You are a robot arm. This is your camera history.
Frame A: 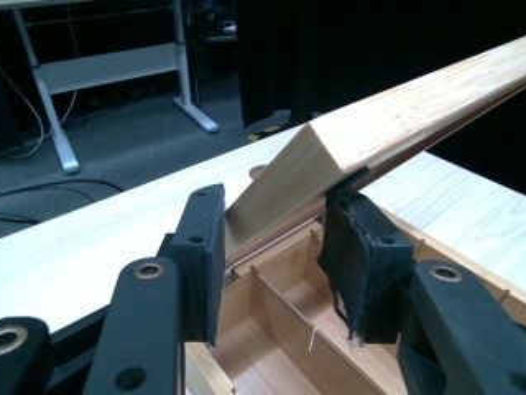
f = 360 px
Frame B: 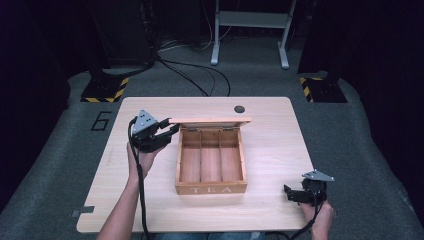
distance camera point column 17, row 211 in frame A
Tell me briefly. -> Around 1.4 metres.
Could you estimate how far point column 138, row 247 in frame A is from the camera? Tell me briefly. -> Close to 0.4 metres.
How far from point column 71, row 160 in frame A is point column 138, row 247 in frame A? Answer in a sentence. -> I'd say 1.4 metres.
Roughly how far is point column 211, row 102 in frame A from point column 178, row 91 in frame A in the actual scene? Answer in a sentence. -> It comes to 0.3 metres.
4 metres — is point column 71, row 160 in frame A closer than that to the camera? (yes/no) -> Yes.
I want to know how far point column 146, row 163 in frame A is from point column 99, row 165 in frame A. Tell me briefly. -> Roughly 0.2 metres in a straight line.
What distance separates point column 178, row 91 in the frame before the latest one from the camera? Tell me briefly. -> Somewhere near 2.5 metres.
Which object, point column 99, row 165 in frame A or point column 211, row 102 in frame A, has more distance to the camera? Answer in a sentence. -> That would be point column 211, row 102 in frame A.
